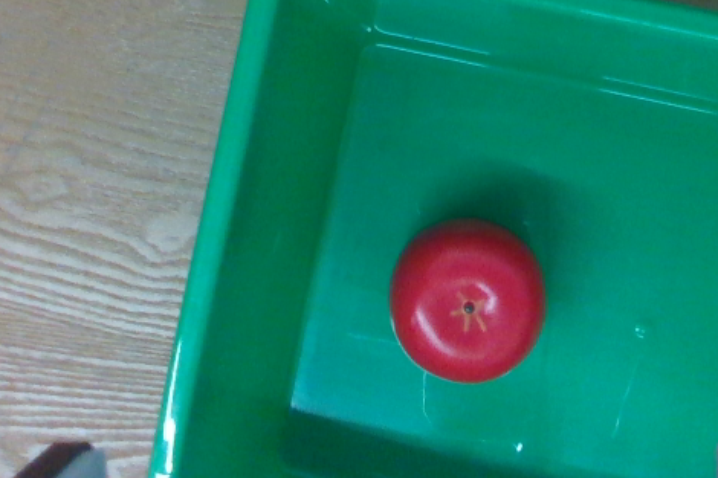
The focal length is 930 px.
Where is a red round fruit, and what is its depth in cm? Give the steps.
Pixel: (466, 286)
Opposite edges: (467, 220), (467, 381)
Apparent size = 381 - 220 = 161 px
Physical size ~ 7.2 cm
Distance from the camera = focal length * physical size / apparent size = 930 * 7.2 / 161 = 41.6 cm
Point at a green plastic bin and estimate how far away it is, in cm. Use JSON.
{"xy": [691, 165], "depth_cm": 47.7}
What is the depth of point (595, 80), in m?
0.47
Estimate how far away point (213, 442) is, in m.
0.40
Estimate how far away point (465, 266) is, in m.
0.42
